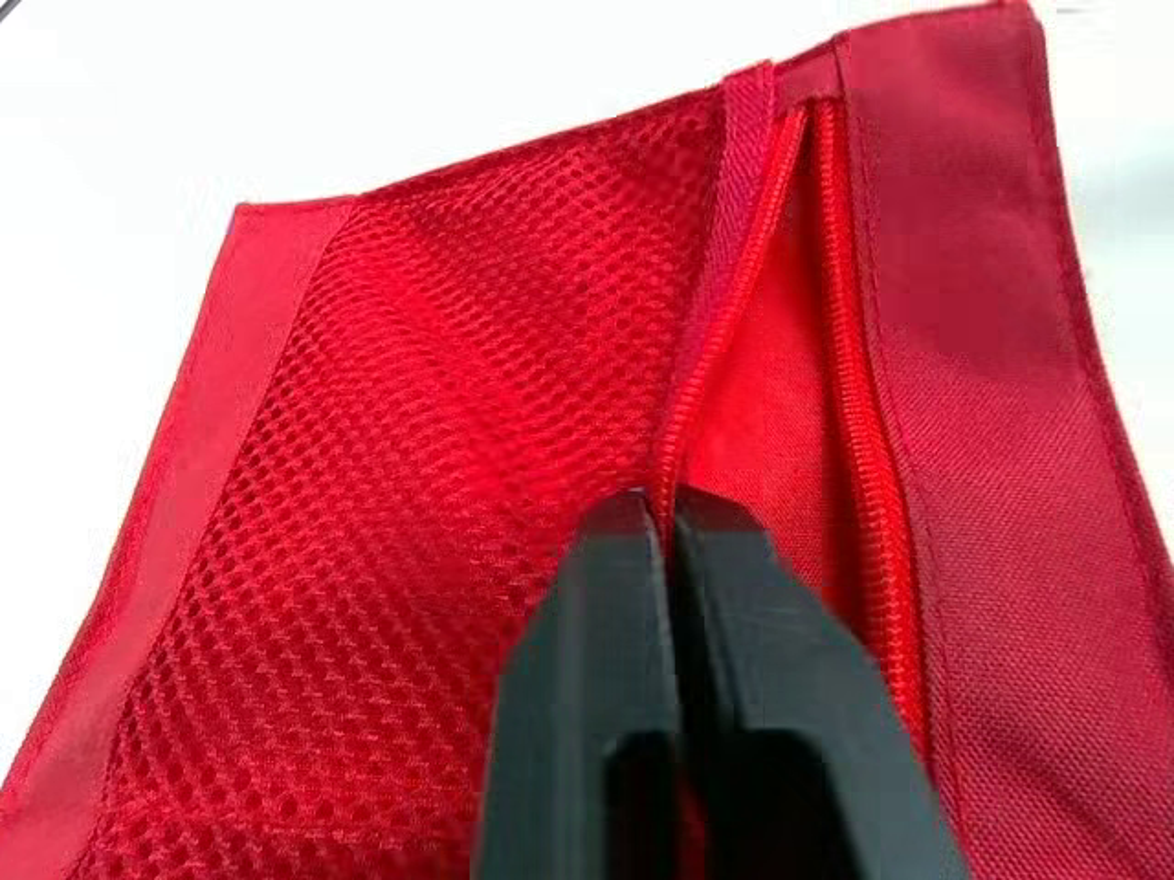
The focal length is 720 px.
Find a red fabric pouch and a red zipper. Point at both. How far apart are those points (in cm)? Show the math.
Red fabric pouch: at (784, 288), depth: about 11.5 cm
Red zipper: at (886, 558), depth: about 8.8 cm
Gap in the image plane: about 3.9 cm
Depth gap = 11.5 - 8.8 = 2.7 cm
Straight-line distance = sqrt(gap in the image plane^2 + depth gap^2) = sqrt(3.9^2 + 2.7^2) = 4.7 cm
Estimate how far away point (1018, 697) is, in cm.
8.1
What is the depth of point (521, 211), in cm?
14.3
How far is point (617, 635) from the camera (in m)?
0.063
